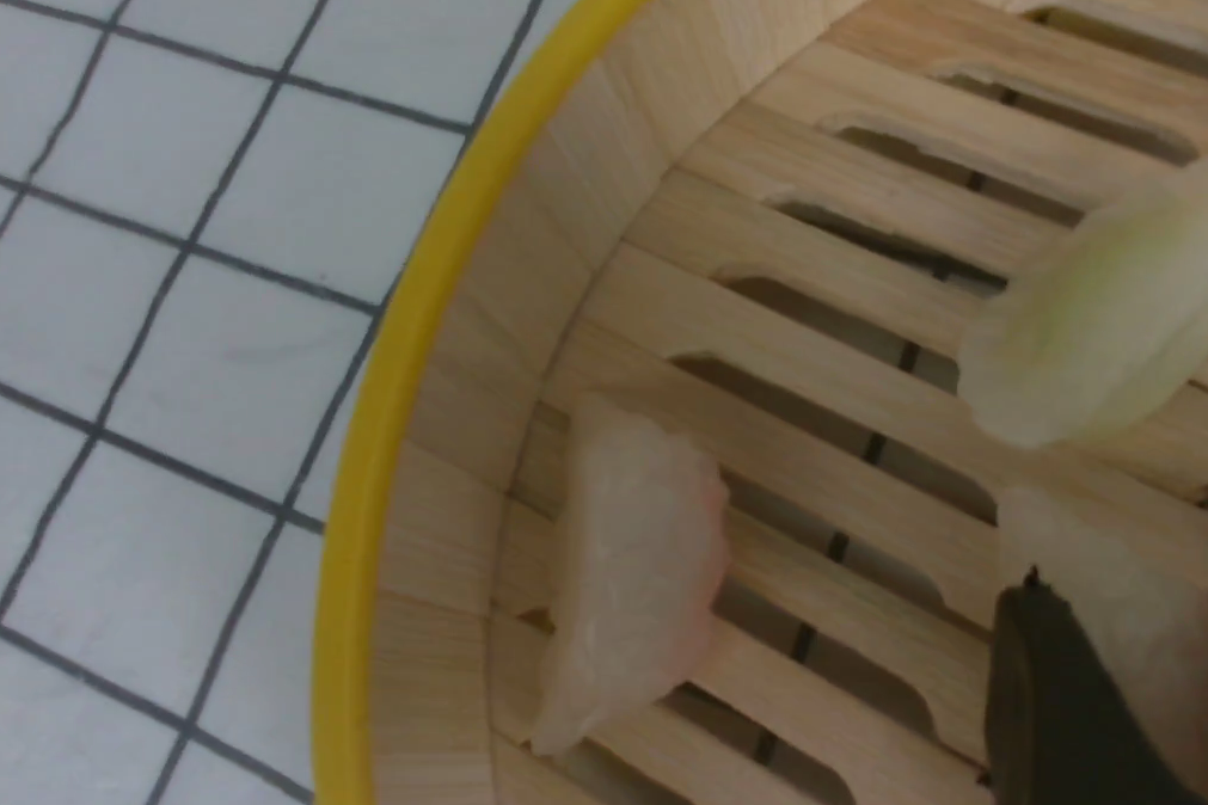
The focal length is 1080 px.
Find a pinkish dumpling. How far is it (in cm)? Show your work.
Pixel: (641, 522)
Edges: (622, 713), (656, 425)
Size in pixels = √((656 − 622)² + (713 − 425)²) = 290 px
Physical size ≈ 3.7 cm
Depth = focal length × physical size / size in pixels = 1080 × 3.7 / 290 = 13.8 cm
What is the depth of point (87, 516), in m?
0.207
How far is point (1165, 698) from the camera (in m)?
0.119
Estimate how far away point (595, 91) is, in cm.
13.6
